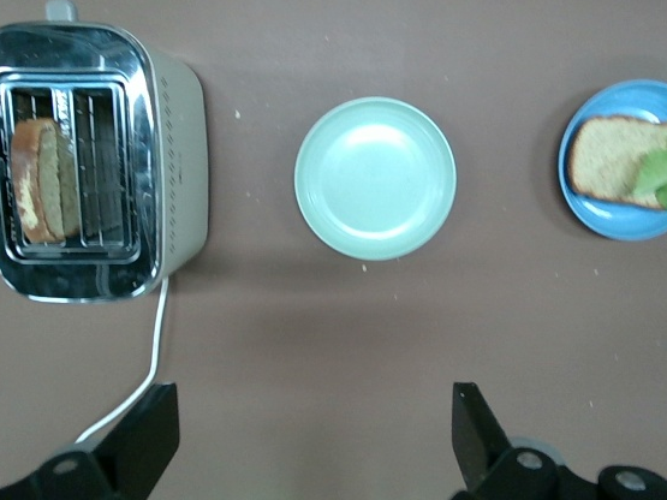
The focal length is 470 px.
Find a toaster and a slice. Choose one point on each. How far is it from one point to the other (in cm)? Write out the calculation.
Toaster: at (124, 102), depth ≈ 39.7 cm
Slice: at (611, 146), depth ≈ 57.8 cm
Difference across the image ≈ 52.1 cm
Depth difference = 57.8 − 39.7 = 18.1 cm
Distance = √(difference across the image² + depth difference²) = √(52.1² + 18.1²) = 55.2 cm
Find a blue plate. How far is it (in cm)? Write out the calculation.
Position in the image: (375, 176)
Edges: (375, 97), (375, 259)
Size in pixels = 259 − 97 = 162 px
True size ≈ 19.9 cm
Depth = focal length × true size ÷ size in pixels = 470 × 19.9 ÷ 162 = 57.7 cm
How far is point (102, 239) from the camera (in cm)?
42.4
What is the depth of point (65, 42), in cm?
38.7
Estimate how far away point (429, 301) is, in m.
0.622
